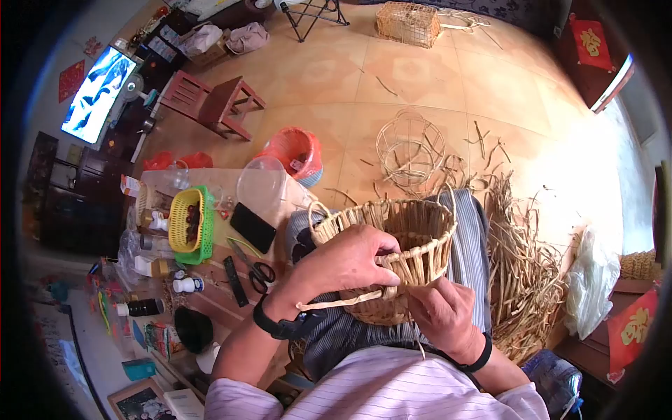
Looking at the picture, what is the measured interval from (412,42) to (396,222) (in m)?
1.240

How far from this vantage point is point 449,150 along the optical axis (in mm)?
868

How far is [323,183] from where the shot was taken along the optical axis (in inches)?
39.00

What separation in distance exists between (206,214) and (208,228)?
47mm

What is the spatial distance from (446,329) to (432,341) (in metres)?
0.049

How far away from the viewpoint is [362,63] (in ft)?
3.485

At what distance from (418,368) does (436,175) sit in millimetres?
786

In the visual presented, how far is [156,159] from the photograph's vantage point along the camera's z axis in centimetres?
137.3

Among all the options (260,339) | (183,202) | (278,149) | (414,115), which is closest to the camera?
(260,339)

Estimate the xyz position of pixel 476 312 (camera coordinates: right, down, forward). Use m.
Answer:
(0.273, 0.197, 0.338)

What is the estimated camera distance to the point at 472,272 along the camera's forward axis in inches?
14.03

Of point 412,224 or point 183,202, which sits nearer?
point 412,224

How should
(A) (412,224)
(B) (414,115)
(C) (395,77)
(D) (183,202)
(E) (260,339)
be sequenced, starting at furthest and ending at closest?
(C) (395,77), (B) (414,115), (D) (183,202), (A) (412,224), (E) (260,339)

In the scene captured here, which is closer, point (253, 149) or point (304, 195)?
point (304, 195)

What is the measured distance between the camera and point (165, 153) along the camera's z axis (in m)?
1.389

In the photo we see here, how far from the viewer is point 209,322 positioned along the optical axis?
553 millimetres

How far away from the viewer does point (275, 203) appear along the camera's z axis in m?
0.552

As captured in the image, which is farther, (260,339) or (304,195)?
(304,195)

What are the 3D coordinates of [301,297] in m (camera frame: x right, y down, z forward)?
(-0.045, 0.095, 0.230)

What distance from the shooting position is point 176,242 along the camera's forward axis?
56.3 cm

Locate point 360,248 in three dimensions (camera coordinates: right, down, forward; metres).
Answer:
(0.024, 0.041, 0.258)

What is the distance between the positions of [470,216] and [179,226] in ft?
2.809

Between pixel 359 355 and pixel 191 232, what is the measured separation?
62.8 cm
